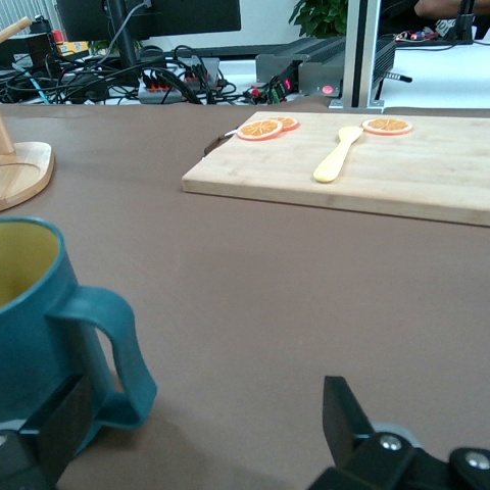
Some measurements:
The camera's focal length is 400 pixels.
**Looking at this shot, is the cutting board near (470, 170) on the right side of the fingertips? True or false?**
True

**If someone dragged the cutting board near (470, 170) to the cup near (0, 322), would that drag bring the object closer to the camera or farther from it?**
closer

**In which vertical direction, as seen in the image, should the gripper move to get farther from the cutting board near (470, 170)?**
down

